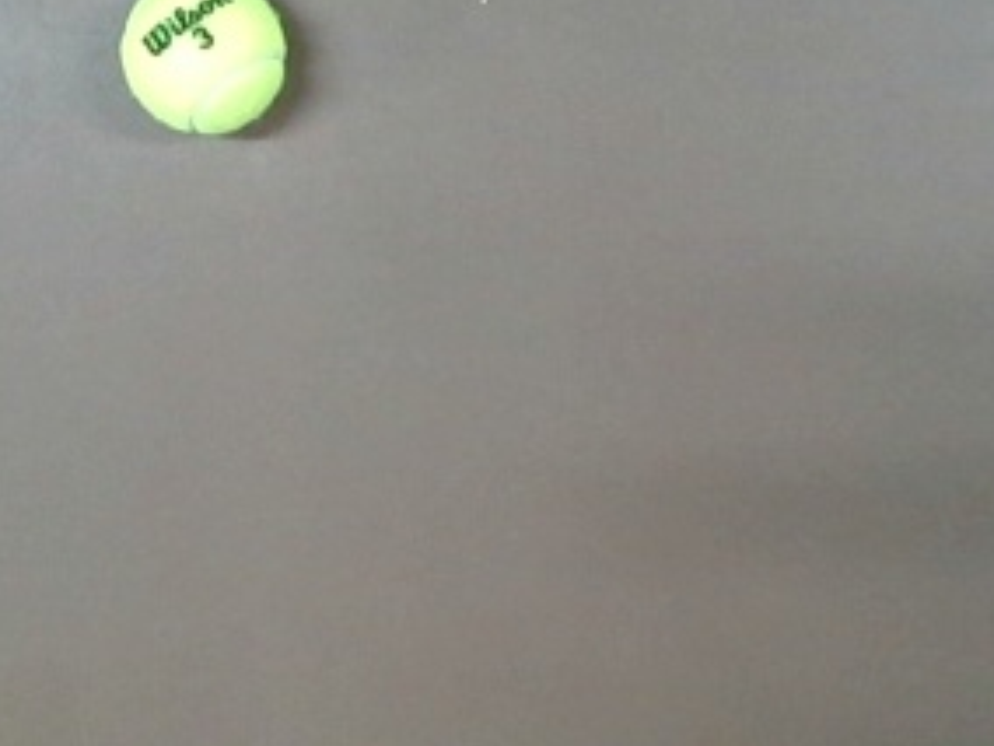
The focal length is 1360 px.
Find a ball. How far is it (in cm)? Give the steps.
Position in the image: (204, 40)
Edges: (120, 50), (285, 50)
Apparent size = 285 - 120 = 165 px
Actual size ≈ 6.7 cm
Depth = focal length × actual size / apparent size = 1360 × 6.7 / 165 = 55.2 cm
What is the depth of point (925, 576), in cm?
64.1
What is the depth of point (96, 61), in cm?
60.9
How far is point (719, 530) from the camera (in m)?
0.640
